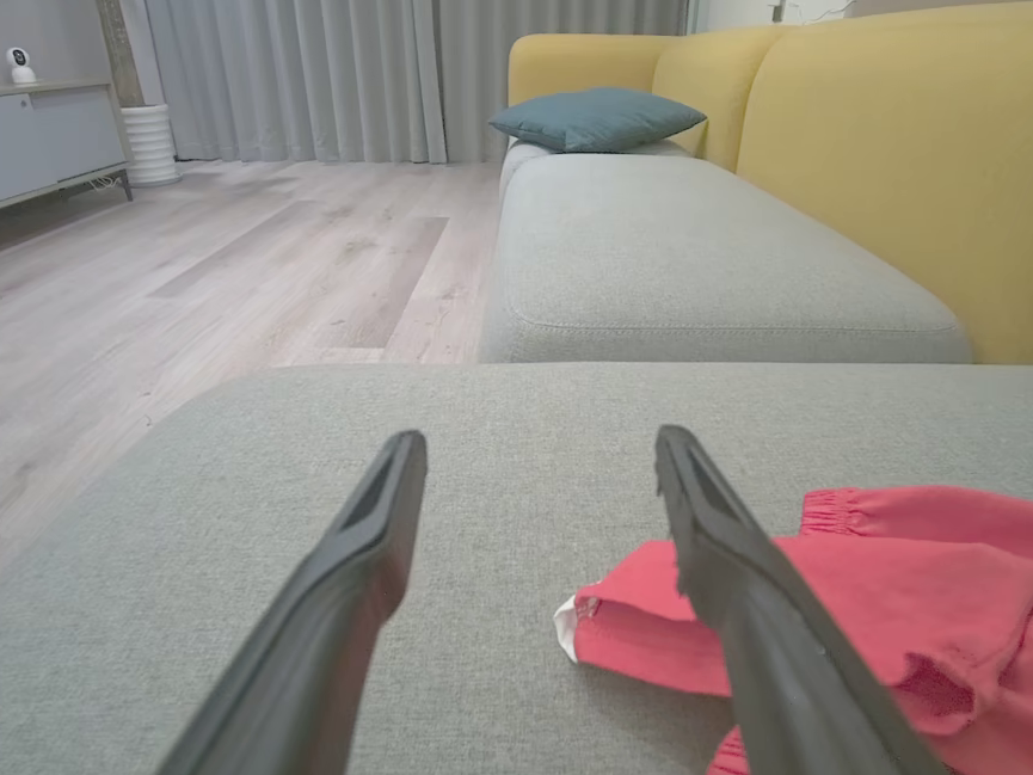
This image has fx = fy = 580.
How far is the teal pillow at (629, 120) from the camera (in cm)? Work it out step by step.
Actual span ≈ 65.0 cm
Edge pixels: (490, 120), (705, 120)
Span in the image = 705 − 490 = 215 px
Depth = focal length × actual span ÷ span in the image = 580 × 65.0 ÷ 215 = 175.3 cm
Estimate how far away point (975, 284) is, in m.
0.696
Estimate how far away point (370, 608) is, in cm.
7.8
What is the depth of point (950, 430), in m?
0.365
